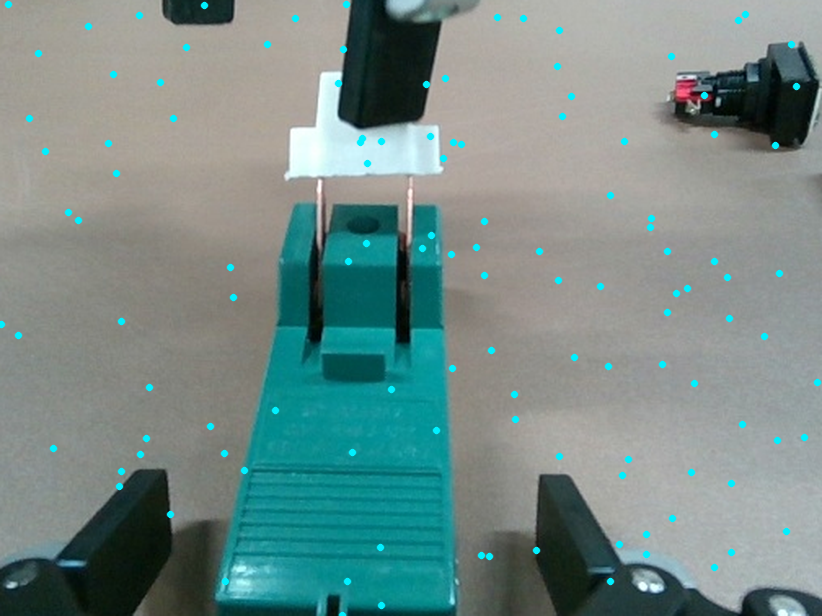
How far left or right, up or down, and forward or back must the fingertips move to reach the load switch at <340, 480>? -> Left by 0 cm, up by 2 cm, back by 4 cm
